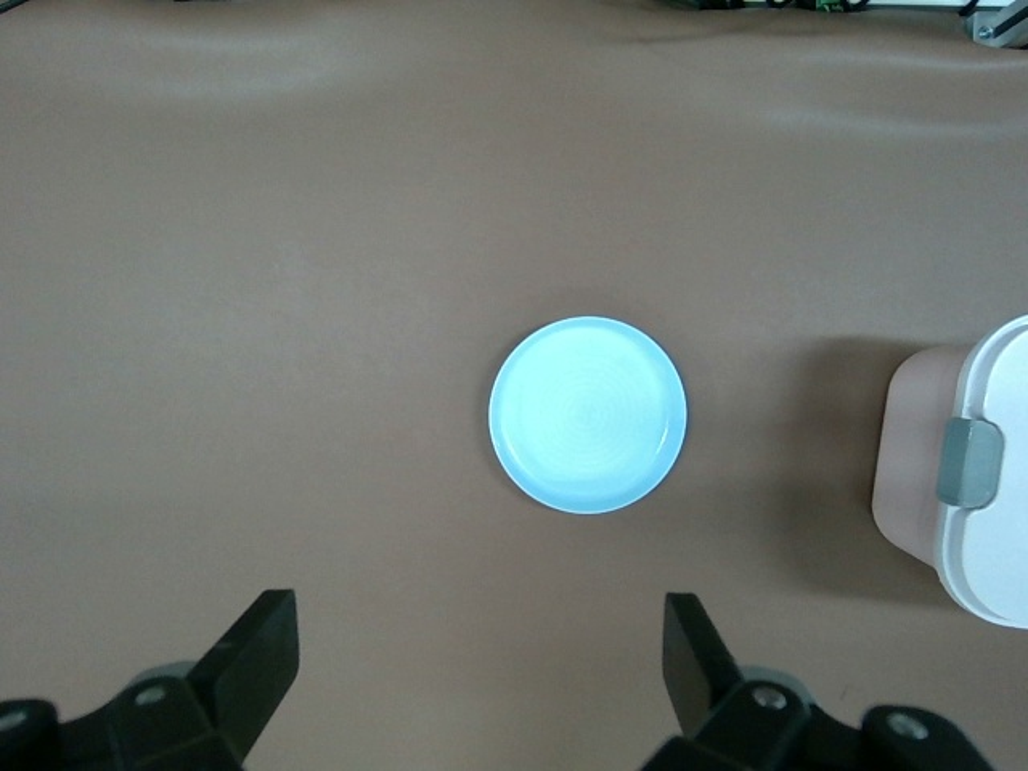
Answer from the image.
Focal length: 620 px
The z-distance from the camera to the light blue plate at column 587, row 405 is 60.0cm.
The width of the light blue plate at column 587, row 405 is 18.6cm.
